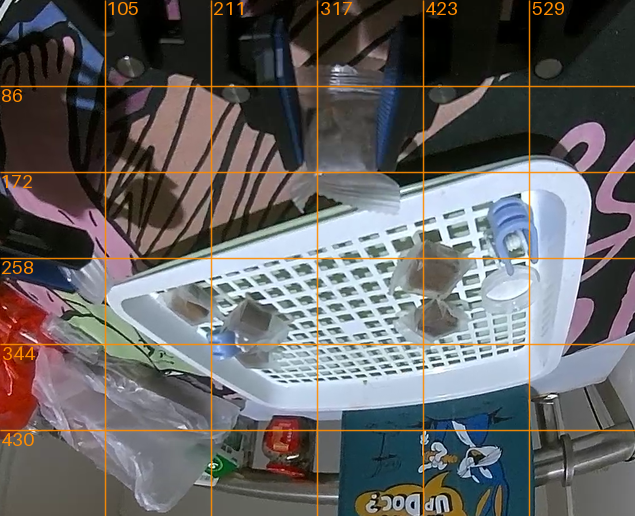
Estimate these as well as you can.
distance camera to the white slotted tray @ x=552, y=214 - 5.8 inches
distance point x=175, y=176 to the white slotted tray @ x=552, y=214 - 8.0 inches
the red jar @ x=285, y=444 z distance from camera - 20.6 inches
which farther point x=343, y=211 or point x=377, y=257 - Point x=377, y=257
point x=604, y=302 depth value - 9.2 inches
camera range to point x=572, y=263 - 6.1 inches
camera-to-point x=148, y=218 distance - 8.5 inches
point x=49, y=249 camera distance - 4.9 inches
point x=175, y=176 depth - 7.4 inches
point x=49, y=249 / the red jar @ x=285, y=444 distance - 20.0 inches
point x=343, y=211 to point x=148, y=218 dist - 5.6 inches
